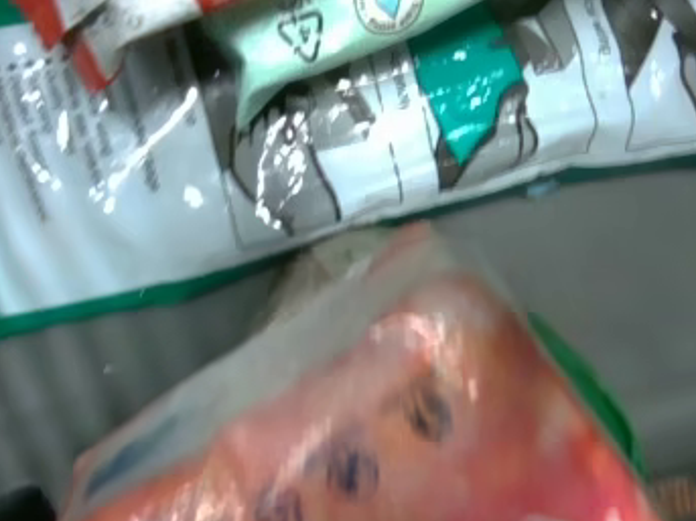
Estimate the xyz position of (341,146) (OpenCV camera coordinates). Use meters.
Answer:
(-0.001, -0.025, 0.151)

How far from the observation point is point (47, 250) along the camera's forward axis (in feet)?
0.51

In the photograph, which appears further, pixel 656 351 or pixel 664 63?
pixel 656 351

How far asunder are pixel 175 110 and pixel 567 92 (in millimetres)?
88

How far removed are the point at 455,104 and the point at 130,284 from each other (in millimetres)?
86

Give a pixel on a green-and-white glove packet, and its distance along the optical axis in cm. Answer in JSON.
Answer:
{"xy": [419, 106], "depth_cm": 15.0}

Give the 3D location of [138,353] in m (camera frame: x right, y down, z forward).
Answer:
(-0.051, 0.023, 0.167)

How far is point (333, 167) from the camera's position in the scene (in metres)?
0.15

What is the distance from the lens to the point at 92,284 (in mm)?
158

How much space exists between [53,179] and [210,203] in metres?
0.03

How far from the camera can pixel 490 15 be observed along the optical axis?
0.15 metres

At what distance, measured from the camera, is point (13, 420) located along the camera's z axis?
167 mm

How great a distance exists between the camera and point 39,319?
16.0cm

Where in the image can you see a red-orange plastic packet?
[360, 471]

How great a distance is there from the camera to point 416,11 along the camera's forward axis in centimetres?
12.5

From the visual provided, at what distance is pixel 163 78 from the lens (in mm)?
146

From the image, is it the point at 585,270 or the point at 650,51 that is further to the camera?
the point at 585,270

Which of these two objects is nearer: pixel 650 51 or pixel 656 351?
pixel 650 51

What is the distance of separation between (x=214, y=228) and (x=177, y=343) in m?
0.03
